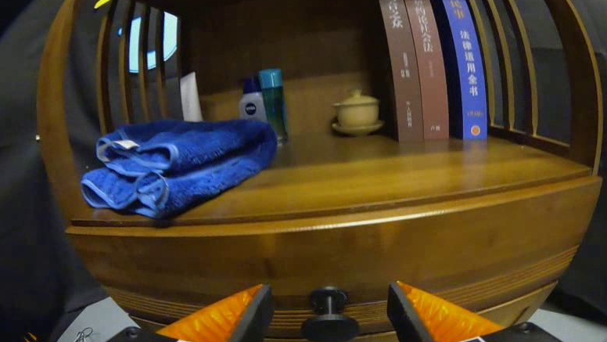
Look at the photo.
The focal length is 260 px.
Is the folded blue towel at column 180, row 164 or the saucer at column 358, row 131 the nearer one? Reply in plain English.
The nearer one is the folded blue towel.
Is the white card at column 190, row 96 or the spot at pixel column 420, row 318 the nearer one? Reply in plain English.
The nearer one is the spot at pixel column 420, row 318.
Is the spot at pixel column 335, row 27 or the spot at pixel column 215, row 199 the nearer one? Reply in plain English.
The nearer one is the spot at pixel column 215, row 199.
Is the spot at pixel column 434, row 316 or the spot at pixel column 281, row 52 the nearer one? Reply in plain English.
The nearer one is the spot at pixel column 434, row 316.
